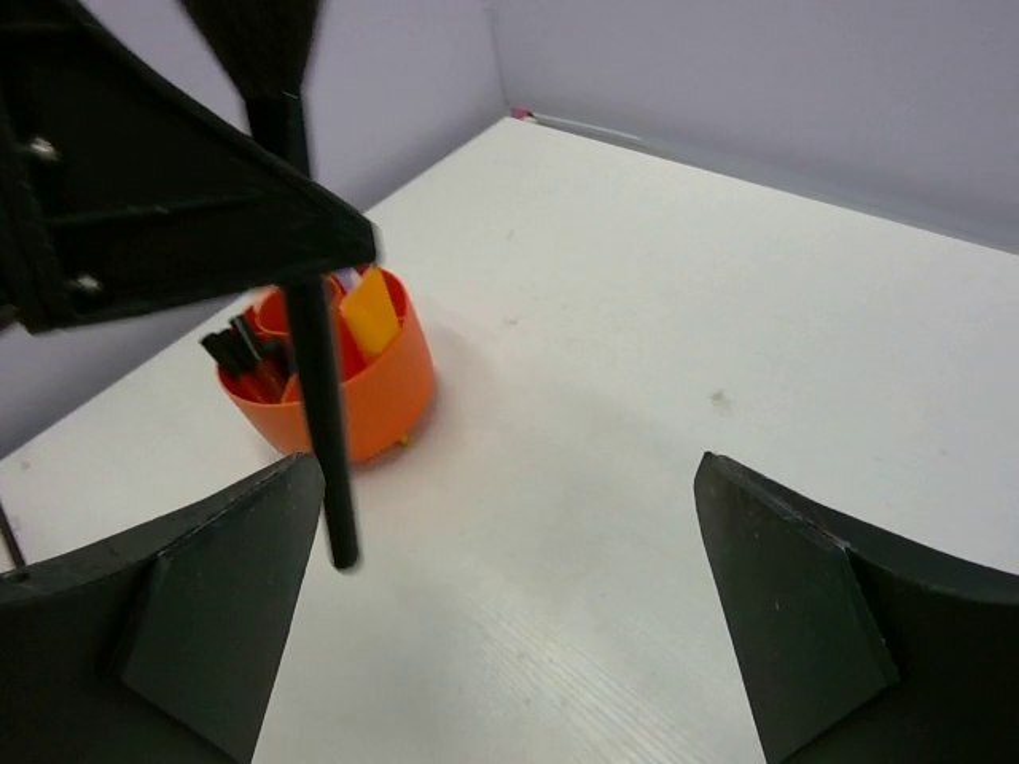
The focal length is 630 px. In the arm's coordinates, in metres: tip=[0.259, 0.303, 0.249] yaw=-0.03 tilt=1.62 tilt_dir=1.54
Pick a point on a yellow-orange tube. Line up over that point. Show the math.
Yellow-orange tube: pixel (368, 311)
Where the gripper would land: (601, 742)
Gap right in the picture: about -0.118 m
Gap up in the picture: about 0.226 m
Picture right, in the arm's axes = (cos(yaw), sin(yaw)) = (cos(-0.03), sin(-0.03)) = (1.000, -0.030)
Picture up, in the arm's axes = (-sin(yaw), cos(yaw)) = (0.030, 1.000)
Move = gap right * picture right + gap up * picture up = -0.118 * (1.000, -0.030) + 0.226 * (0.030, 1.000) = (-0.111, 0.230) m
Goal = tip + move = (0.259, 0.303) + (-0.111, 0.230) = (0.148, 0.533) m
Length of the move = sqrt((-0.111)^2 + 0.230^2) = 0.255 m
Lined up already (within 0.02 m)? 0.255 >= 0.02, so no
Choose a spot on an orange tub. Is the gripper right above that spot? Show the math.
Orange tub: pixel (392, 398)
Where the gripper would land: (601, 742)
Gap right in the picture: about -0.122 m
Gap up in the picture: about 0.208 m
Picture right, in the arm's axes = (cos(yaw), sin(yaw)) = (cos(-0.03), sin(-0.03)) = (1.000, -0.030)
Picture up, in the arm's axes = (-sin(yaw), cos(yaw)) = (0.030, 1.000)
Move = gap right * picture right + gap up * picture up = -0.122 * (1.000, -0.030) + 0.208 * (0.030, 1.000) = (-0.116, 0.212) m
Goal = tip + move = (0.259, 0.303) + (-0.116, 0.212) = (0.143, 0.515) m
Length of the move = sqrt((-0.116)^2 + 0.212^2) = 0.242 m
Lined up (within 0.02 m)? 0.242 >= 0.02, so no
